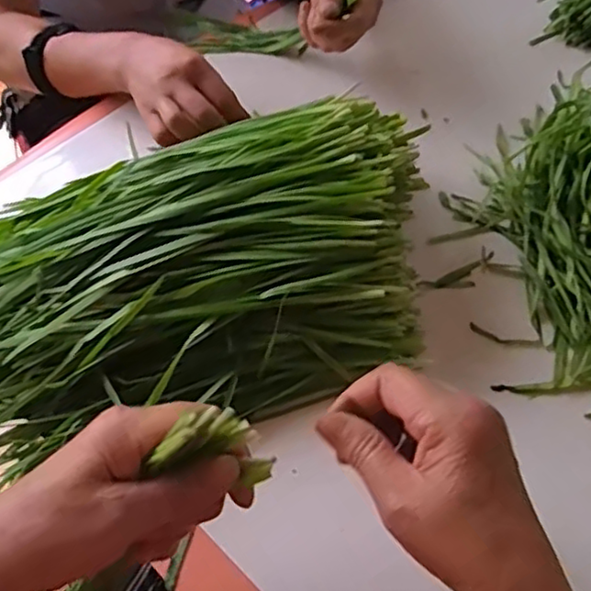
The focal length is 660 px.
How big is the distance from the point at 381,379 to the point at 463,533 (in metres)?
0.076

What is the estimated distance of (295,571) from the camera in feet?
1.248

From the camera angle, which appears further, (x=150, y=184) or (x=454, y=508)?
(x=150, y=184)

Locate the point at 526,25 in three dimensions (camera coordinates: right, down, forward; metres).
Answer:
(0.231, -0.272, 0.678)

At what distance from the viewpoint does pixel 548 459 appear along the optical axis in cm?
40.6

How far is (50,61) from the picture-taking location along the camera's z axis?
2.038ft

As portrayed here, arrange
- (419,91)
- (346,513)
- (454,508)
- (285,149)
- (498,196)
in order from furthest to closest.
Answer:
(419,91), (498,196), (285,149), (346,513), (454,508)

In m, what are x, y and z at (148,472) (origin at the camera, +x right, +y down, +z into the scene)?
(-0.064, 0.077, 0.281)

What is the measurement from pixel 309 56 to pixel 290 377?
37.7cm

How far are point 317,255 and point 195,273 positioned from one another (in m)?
0.078

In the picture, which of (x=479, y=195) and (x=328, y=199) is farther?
(x=479, y=195)

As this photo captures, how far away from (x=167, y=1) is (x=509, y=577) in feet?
2.564

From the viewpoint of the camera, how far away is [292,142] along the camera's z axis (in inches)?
16.97

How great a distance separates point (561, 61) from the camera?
0.652 meters

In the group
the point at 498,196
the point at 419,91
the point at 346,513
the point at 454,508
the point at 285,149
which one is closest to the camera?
the point at 454,508

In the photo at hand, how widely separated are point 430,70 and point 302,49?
0.128m

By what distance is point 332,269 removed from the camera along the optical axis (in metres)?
0.413

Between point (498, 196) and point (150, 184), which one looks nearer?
point (150, 184)

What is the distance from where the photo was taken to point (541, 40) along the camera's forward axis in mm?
667

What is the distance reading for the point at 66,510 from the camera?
261 mm

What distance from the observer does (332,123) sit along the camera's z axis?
1.420 feet

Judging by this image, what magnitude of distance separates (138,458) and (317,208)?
203 mm

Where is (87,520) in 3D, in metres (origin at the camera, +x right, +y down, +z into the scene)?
(-0.084, 0.091, 0.261)
